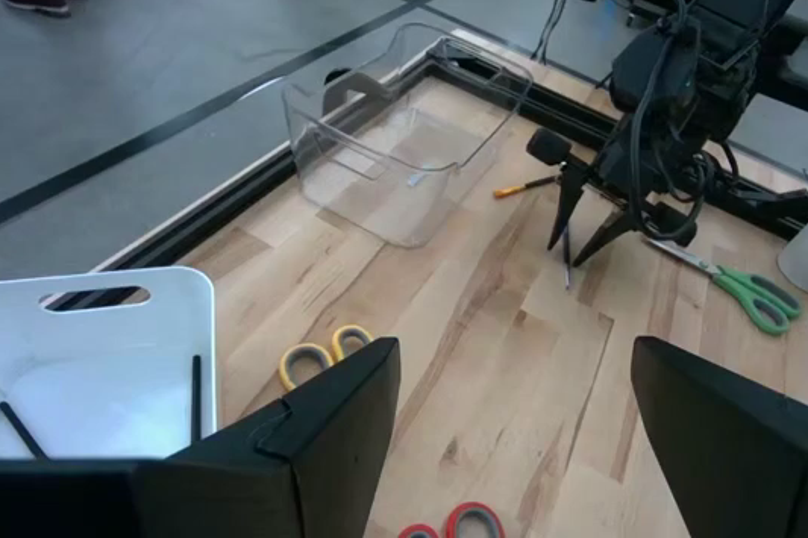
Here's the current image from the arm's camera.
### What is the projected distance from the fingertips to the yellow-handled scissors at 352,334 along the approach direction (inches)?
Only counting the approach direction, the yellow-handled scissors at 352,334 is forward of the fingertip plane by 10.2 in.

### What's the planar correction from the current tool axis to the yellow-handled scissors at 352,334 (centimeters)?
In the gripper's own frame, pointing the fingers straight at the yellow-handled scissors at 352,334 calls for a shift of 11.0 cm left and 12.8 cm down.

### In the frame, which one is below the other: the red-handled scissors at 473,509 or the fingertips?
In the frame, the red-handled scissors at 473,509 is below the fingertips.

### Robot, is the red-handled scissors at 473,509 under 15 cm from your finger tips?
No.

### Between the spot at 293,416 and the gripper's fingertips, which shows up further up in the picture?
The gripper's fingertips are further up in the picture.

